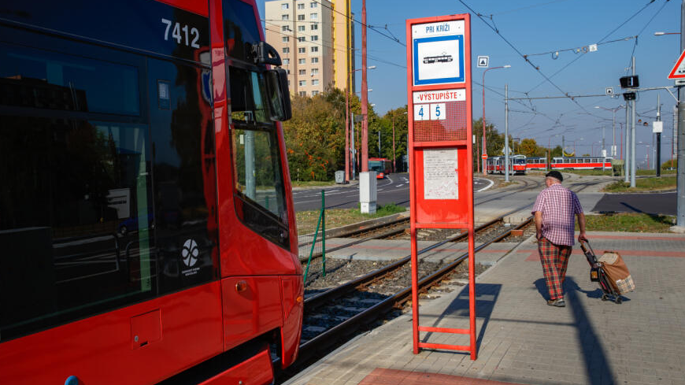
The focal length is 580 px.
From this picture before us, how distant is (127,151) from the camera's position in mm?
3358

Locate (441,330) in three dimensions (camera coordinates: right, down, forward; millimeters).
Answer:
(1001, 1394, 5823)

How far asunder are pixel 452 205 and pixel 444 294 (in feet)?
12.0

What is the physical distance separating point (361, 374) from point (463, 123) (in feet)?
8.17

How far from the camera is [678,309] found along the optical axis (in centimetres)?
704

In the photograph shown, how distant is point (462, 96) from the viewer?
536 cm

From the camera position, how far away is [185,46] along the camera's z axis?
380cm

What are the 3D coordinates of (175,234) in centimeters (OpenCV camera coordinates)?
(-106, 26, 366)

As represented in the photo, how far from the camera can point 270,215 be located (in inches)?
182

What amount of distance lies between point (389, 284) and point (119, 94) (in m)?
7.04

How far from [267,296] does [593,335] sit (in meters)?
3.65

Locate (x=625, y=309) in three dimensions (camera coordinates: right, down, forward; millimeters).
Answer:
(3543, 1459, 7154)

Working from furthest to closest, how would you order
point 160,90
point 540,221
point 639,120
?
1. point 639,120
2. point 540,221
3. point 160,90

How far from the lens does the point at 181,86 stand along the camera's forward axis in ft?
12.3

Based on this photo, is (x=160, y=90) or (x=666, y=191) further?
(x=666, y=191)

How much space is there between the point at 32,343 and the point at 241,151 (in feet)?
6.45

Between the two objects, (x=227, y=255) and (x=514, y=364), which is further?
(x=514, y=364)

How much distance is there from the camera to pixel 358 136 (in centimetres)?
7294

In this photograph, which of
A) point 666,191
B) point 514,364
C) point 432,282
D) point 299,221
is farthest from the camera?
point 666,191

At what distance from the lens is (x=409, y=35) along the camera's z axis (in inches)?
215

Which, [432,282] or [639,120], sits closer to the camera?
[432,282]

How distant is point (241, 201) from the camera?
13.8 feet

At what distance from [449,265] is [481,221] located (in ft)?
30.8
